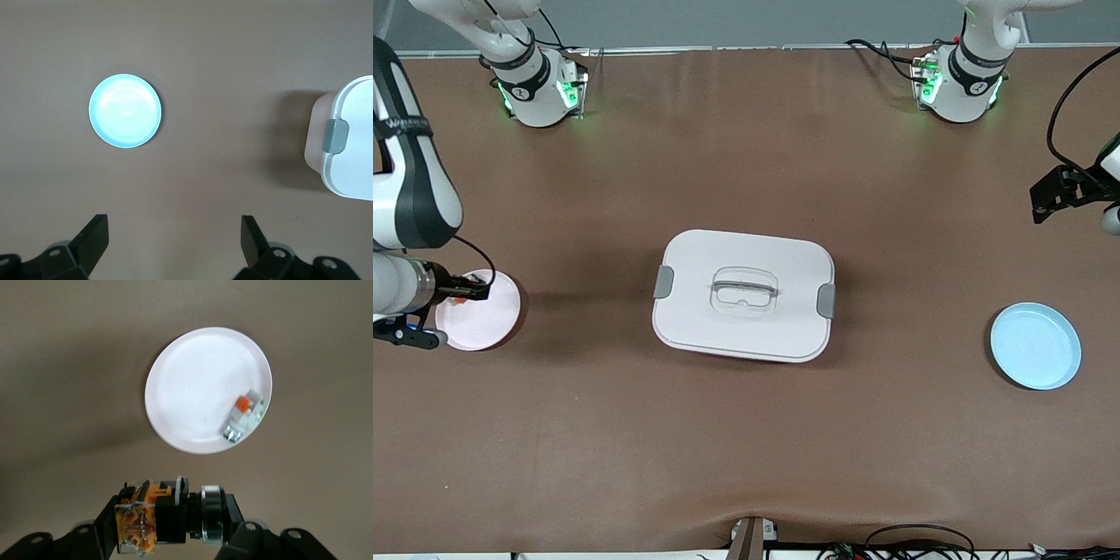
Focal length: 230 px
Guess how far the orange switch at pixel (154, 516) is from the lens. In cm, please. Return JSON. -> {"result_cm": 13.0}
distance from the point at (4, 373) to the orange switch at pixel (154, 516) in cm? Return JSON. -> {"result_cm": 28.0}
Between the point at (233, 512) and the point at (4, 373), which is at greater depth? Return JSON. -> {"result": "point at (4, 373)"}
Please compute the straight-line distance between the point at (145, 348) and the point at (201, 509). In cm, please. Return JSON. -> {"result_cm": 22.7}
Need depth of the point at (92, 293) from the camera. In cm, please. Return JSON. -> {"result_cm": 26.0}
